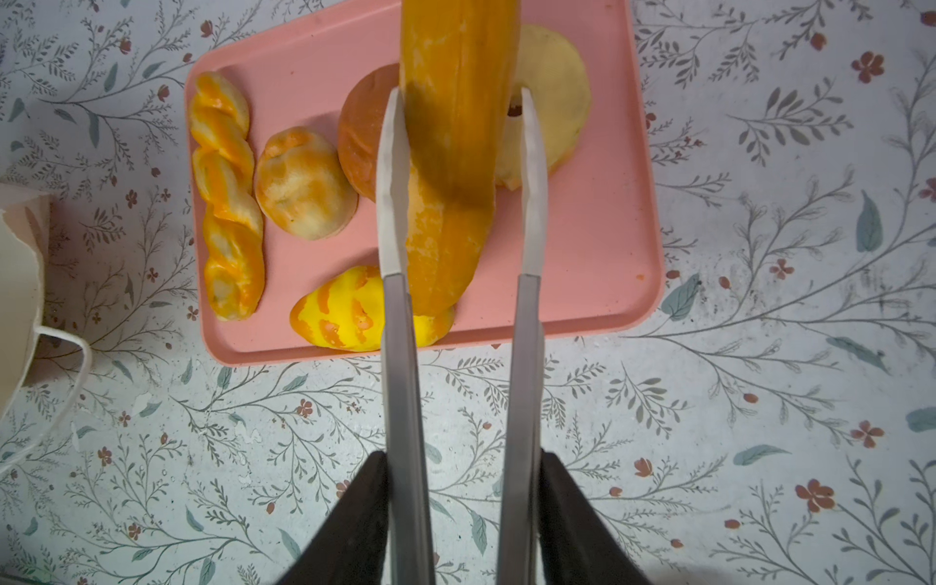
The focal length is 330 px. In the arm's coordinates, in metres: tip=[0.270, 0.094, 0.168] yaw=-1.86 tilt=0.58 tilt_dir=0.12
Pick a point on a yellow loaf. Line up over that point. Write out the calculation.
Yellow loaf: pixel (219, 114)
Spot straight below the gripper: (461, 471)
Offset right in the picture ~ -0.243 m
Offset up in the picture ~ 0.197 m
Picture right, in the arm's axes = (cos(yaw), sin(yaw)) = (cos(-1.86), sin(-1.86)) = (-0.285, -0.958)
Picture up, in the arm's axes = (-sin(yaw), cos(yaw)) = (0.958, -0.285)
Move = offset right * picture right + offset up * picture up = -0.243 * (-0.285, -0.958) + 0.197 * (0.958, -0.285) = (0.258, 0.177) m
Goal = tip + move = (0.270, 0.094) + (0.258, 0.177) = (0.528, 0.271) m
Distance to move = sqrt(0.258**2 + 0.177**2) = 0.313 m
Already lined up (within 0.02 m)? 0.313 >= 0.02, so no
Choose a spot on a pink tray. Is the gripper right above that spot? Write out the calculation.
Pink tray: pixel (297, 66)
Spot straight below the gripper: (461, 471)
Offset right in the picture ~ -0.186 m
Offset up in the picture ~ 0.243 m
Picture right, in the arm's axes = (cos(yaw), sin(yaw)) = (cos(-1.86), sin(-1.86)) = (-0.285, -0.958)
Picture up, in the arm's axes = (-sin(yaw), cos(yaw)) = (0.958, -0.285)
Move = offset right * picture right + offset up * picture up = -0.186 * (-0.285, -0.958) + 0.243 * (0.958, -0.285) = (0.286, 0.109) m
Goal = tip + move = (0.270, 0.094) + (0.286, 0.109) = (0.556, 0.203) m
Distance to move = sqrt(0.286**2 + 0.109**2) = 0.306 m
Lined up (within 0.02 m)? 0.306 >= 0.02, so no
